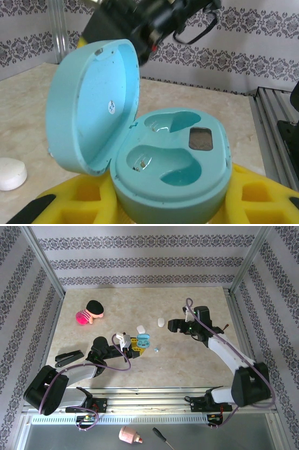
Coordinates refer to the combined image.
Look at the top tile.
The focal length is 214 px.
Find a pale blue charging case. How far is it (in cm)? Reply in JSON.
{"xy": [171, 161], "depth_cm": 7.3}
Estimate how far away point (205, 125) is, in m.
0.086
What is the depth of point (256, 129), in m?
0.512
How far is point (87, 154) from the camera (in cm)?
6.6
